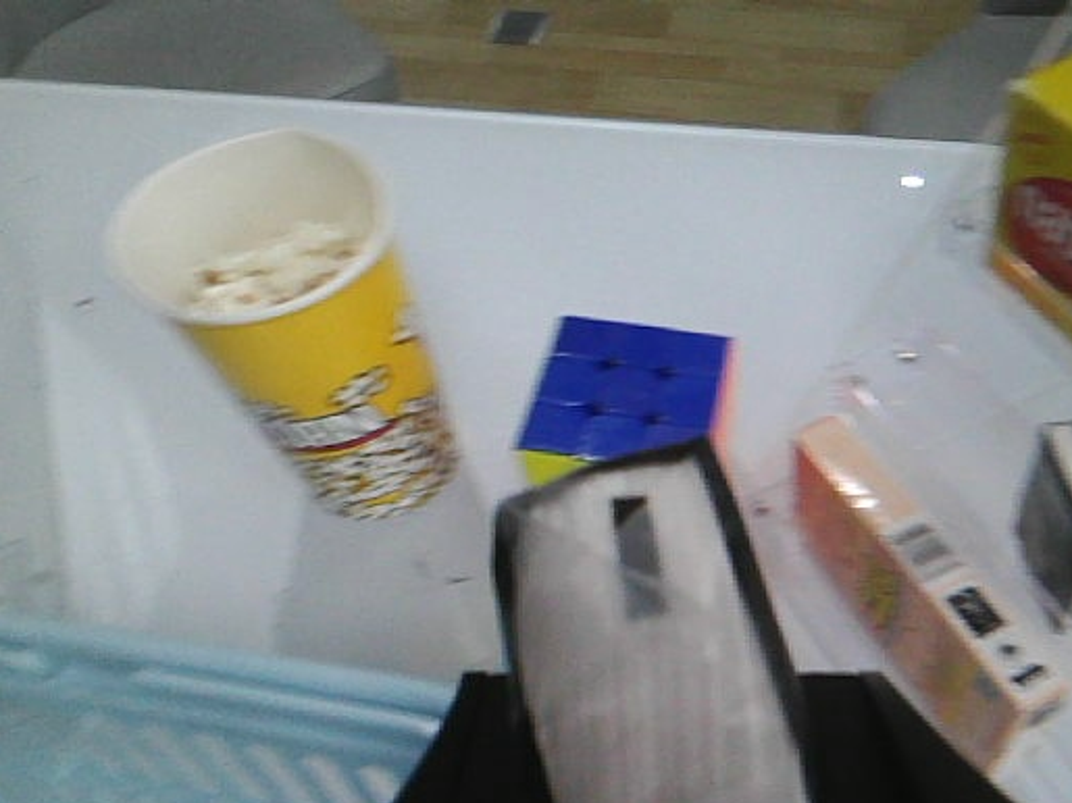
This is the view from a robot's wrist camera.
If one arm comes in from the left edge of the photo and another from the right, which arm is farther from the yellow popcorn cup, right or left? right
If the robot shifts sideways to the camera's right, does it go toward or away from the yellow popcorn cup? away from
